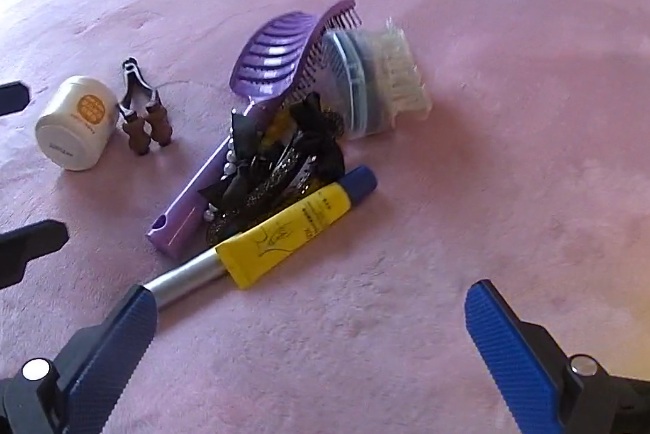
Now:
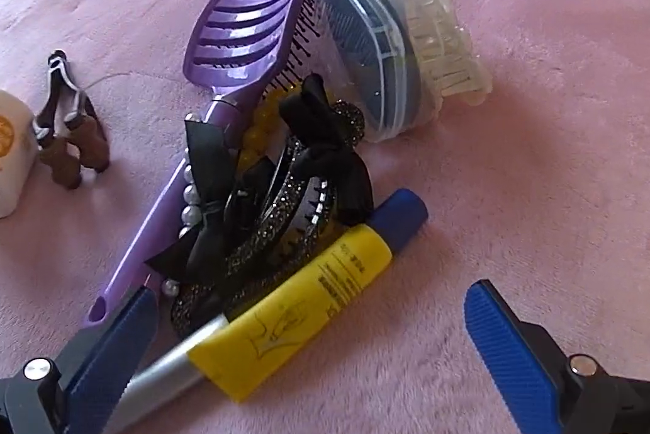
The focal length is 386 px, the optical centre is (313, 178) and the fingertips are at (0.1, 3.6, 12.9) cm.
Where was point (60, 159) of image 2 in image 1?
[137, 133]
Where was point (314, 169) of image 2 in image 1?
[307, 146]
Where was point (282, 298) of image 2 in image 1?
[278, 219]
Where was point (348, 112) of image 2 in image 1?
[333, 117]
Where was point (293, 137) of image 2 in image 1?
[298, 130]
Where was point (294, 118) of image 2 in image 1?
[298, 117]
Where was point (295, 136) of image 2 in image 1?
[299, 129]
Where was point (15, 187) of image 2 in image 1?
[99, 148]
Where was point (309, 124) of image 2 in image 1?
[306, 120]
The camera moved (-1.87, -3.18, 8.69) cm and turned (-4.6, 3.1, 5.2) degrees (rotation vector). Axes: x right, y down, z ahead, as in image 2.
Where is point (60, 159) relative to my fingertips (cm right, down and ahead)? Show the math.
Same point in image 1: (137, 133)
Lens distortion: too large to triangulate
Depth by eye ≈ 15.9 cm
Right of the camera ≈ -12.4 cm
Down from the camera ≈ -0.9 cm
Offset = (right, down, depth) − fingertips = (-12.4, -0.9, 15.9) − (0.1, 3.6, 12.9) = (-12.5, -4.5, 3.0) cm
Is that point where the fingertips would close? no
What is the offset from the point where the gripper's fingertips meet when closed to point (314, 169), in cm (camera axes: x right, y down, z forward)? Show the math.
Same point in image 1: (307, 146)
Lens distortion: small
Corrected for the turn = (307, 146) rotated by (4.6, -3.1, -5.2) degrees = (282, 116)
Disparity in y = 116 − 169 = -53 px
Pixels from centre = 116 − 178 = -62 px
Depth = (focal length × move down − pixels from centre × move ahead) / disparity = (386 × (-3.18) − (-62) × 8.69) / (-53) = (-1227.48 − (-538.78)) / (-53) = -688.7 / (-53) = 13.0 cm
Right of the camera = (x − centre x) × depth / focal length = (314 − 313) × 13.0 / 386 = 0.0 cm
Down from the camera = (y − centre y) × depth / focal length = (169 − 178) × 13.0 / 386 = -0.3 cm
Offset = (right, down, depth) − fingertips = (0.0, -0.3, 13.0) − (0.1, 3.6, 12.9) = (-0.1, -3.9, 0.1) cm
Is that point where the fingertips would close? no
